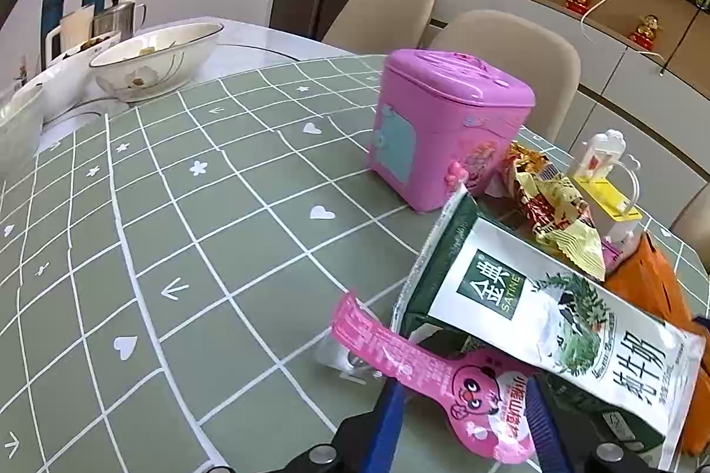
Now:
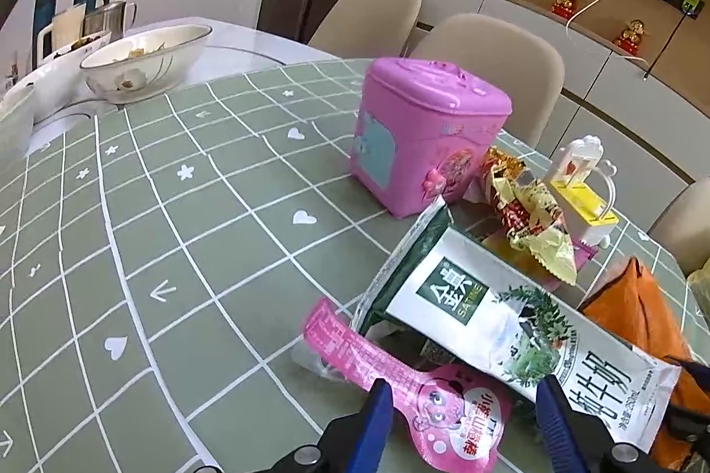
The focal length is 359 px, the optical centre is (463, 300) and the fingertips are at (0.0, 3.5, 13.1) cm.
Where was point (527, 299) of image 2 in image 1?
[565, 286]
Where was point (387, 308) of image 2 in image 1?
[429, 310]
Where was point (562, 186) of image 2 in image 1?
[585, 181]
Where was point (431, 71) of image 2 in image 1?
[452, 62]
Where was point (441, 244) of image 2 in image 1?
[473, 235]
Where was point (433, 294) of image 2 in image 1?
[474, 291]
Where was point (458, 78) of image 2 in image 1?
[479, 70]
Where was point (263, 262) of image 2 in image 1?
[279, 258]
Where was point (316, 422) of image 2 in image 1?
[331, 420]
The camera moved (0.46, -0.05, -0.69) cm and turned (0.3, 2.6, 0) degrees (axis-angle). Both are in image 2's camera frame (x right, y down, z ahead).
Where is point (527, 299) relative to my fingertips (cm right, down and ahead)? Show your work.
Same point in image 1: (565, 286)
Lens distortion: too large to triangulate
Depth ≈ 16.3 cm
Right of the camera = (x - centre x) * depth / focal length = (527 - 463) * 16.3 / 359 = 2.9 cm
Down from the camera = (y - centre y) * depth / focal length = (299 - 300) * 16.3 / 359 = 0.0 cm
From the fingertips = (right, down, depth) - fingertips = (2.9, 0.0, 16.3) - (0.0, 3.5, 13.1) = (2.9, -3.5, 3.2) cm
If I closed now, would that point be between the fingertips? no
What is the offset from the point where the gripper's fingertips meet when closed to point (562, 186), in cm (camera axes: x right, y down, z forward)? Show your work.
Same point in image 1: (585, 181)
Lens distortion: small
Corrected for the turn = (585, 181) rotated by (-0.3, -2.6, 0) degrees = (567, 185)
Disparity in x = 567 - 562 = 5 px, too small to triangulate
Depth ≈ 29.6 cm
Right of the camera ≈ 8.8 cm
Down from the camera ≈ -10.1 cm
From the fingertips = (right, down, depth) - fingertips = (8.8, -10.1, 29.6) - (0.0, 3.5, 13.1) = (8.8, -13.6, 16.5) cm
If I closed now, would that point be between the fingertips? no
